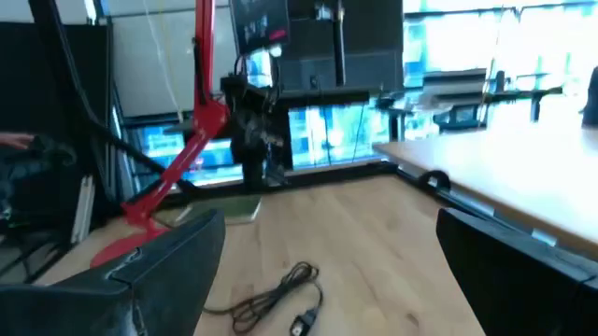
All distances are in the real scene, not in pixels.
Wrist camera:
Calculate the distance from the spot at pixel <301, 260> to the spot at pixel <509, 102>. About 111.5 inches
Calculate the distance from the spot at pixel <285, 207> to the spot at pixel <165, 28>. About 115.9 inches
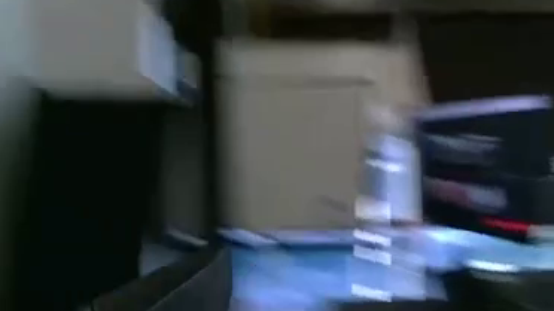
Calculate the distance from the spot at pixel <514, 243> to the spot at pixel <480, 21>. About 97.5 inches
Calculate the distance from the spot at pixel <297, 51> to the spot at pixel <526, 70>. About 59.4 inches
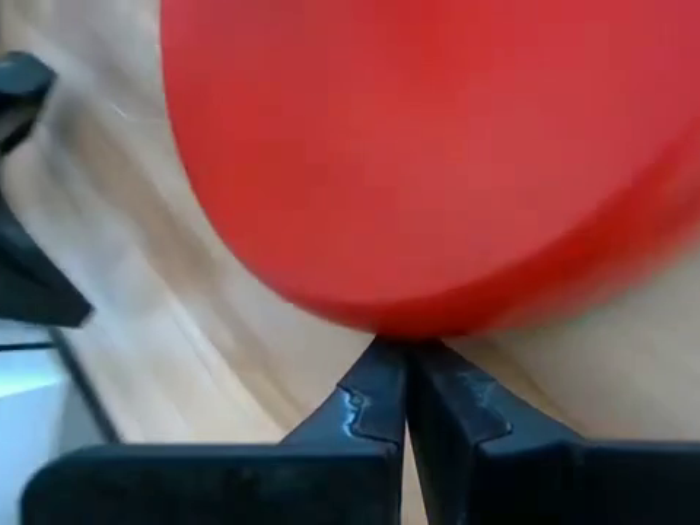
Calculate the distance from the spot at pixel <538, 388> to the spot at pixel <115, 148>. About 8.1 inches
Calculate the distance from the spot at pixel <388, 356> to the spot at pixel <248, 207>. About 2.1 inches
